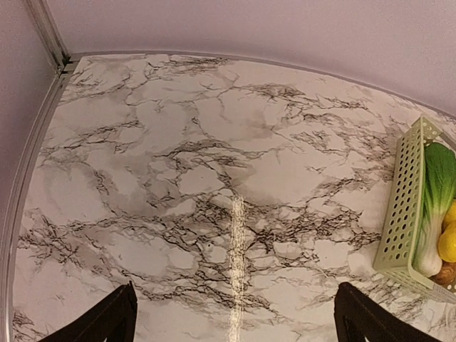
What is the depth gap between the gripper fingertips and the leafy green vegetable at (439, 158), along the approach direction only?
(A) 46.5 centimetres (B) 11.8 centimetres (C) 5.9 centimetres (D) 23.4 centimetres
D
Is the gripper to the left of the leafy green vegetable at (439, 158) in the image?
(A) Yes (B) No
A
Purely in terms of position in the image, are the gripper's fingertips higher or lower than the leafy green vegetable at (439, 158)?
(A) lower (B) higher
A
